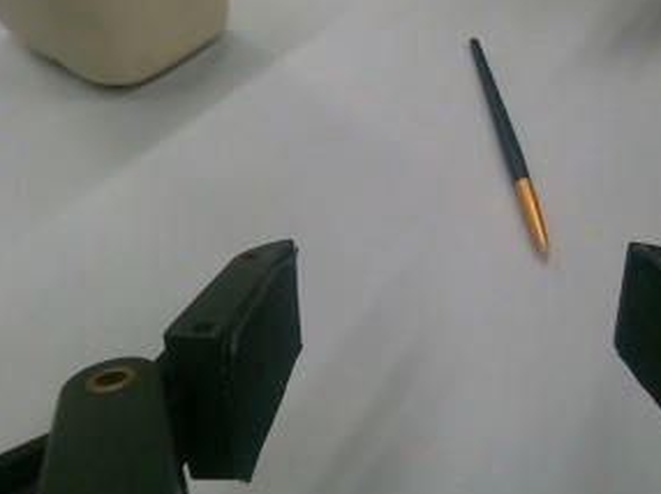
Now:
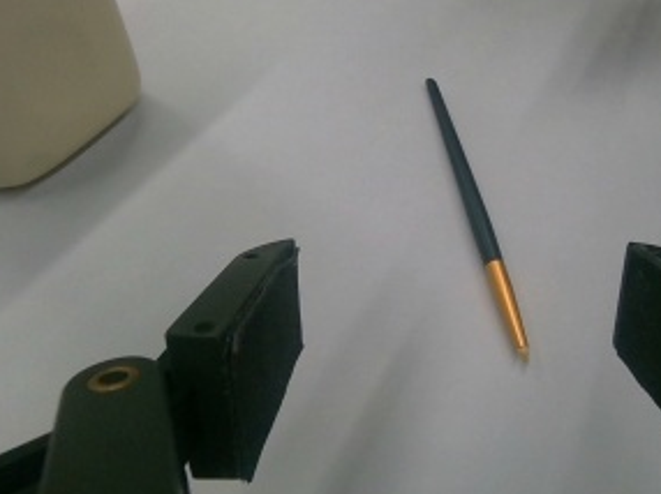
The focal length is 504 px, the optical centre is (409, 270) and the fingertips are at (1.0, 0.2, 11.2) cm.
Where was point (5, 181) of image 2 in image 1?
[116, 77]
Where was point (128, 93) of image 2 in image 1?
[217, 24]
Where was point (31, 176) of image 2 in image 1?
[137, 78]
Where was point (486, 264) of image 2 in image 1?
[515, 182]
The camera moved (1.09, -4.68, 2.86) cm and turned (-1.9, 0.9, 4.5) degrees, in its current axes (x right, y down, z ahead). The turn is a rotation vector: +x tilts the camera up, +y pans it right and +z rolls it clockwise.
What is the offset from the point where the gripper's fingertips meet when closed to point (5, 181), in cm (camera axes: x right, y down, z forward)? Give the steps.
Match in image 1: (116, 77)
Lens distortion: small
Without the rotation = (116, 77) rotated by (1.9, -0.9, -4.5) degrees = (86, 80)
Parallax in y = 80 - 181 = -101 px
Pixels from centre = 80 - 270 = -190 px
Depth = (focal length * move down - pixels from centre * move ahead) / parallax = (504 * (-4.68) - (-190) * 2.86) / (-101) = (-2358.72 - (-543.4)) / (-101) = -1815.32 / (-101) = 18.0 cm
Right of the camera ≈ -14.6 cm
Down from the camera ≈ -3.2 cm
From the fingertips = (right, down, depth) - fingertips = (-14.6, -3.2, 18.0) - (1.0, 0.2, 11.2) = (-15.6, -3.4, 6.8) cm
Would the fingertips close on that exact spot? no
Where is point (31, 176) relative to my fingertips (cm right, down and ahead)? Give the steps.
Match in image 1: (137, 78)
Lens distortion: small
Without the rotation = (137, 78) rotated by (1.9, -0.9, -4.5) degrees = (108, 80)
Parallax in y = 80 - 176 = -96 px
Pixels from centre = 80 - 270 = -190 px
Depth = (focal length * move down - pixels from centre * move ahead) / parallax = (504 * (-4.68) - (-190) * 2.86) / (-96) = (-2358.72 - (-543.4)) / (-96) = -1815.32 / (-96) = 18.9 cm
Right of the camera ≈ -14.3 cm
Down from the camera ≈ -3.6 cm
From the fingertips = (right, down, depth) - fingertips = (-14.3, -3.6, 18.9) - (1.0, 0.2, 11.2) = (-15.3, -3.8, 7.7) cm
Would the fingertips close on that exact spot? no
